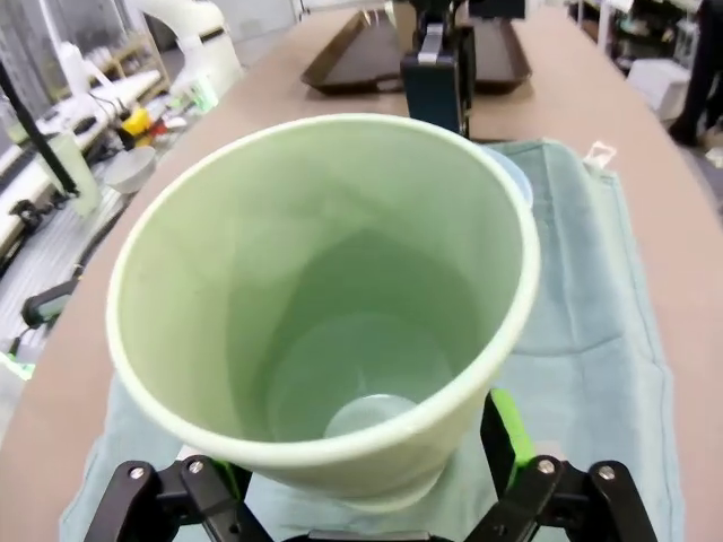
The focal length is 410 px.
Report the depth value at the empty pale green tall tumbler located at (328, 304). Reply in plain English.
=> 6.0 inches or so.
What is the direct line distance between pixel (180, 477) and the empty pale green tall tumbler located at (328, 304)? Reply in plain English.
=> It comes to 3.3 inches.
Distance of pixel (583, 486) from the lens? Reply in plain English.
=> Looks like 3.3 inches.
